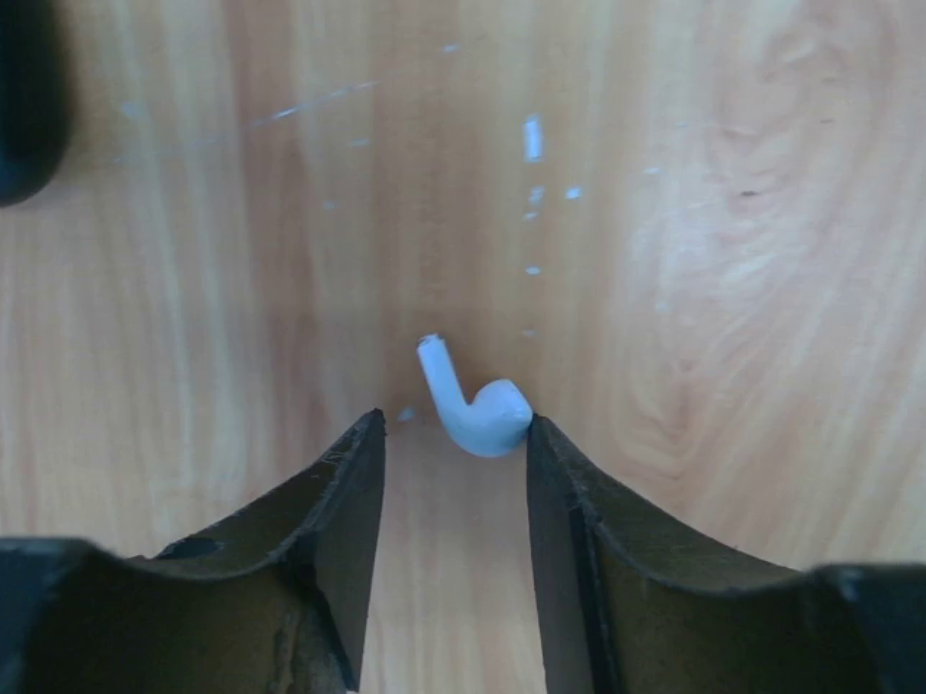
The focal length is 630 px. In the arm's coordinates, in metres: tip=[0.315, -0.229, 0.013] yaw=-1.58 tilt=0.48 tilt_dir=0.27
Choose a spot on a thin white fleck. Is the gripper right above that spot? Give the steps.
Thin white fleck: pixel (533, 133)
Spot straight below the gripper: (455, 426)
Offset right in the picture ≈ 0.014 m
Offset up in the picture ≈ 0.067 m
Picture right, in the arm's axes = (cos(yaw), sin(yaw)) = (cos(-1.58), sin(-1.58)) = (-0.009, -1.000)
Picture up, in the arm's axes = (-sin(yaw), cos(yaw)) = (1.000, -0.009)
Move = offset right × picture right + offset up × picture up = 0.014 × (-0.009, -1.000) + 0.067 × (1.000, -0.009) = (0.067, -0.015) m
New position = tip + move = (0.315, -0.229) + (0.067, -0.015) = (0.382, -0.244) m
Distance to move = √(0.067² + (-0.015)²) = 0.069 m
Lined up (within 0.02 m)? 0.069 ≥ 0.02, so no
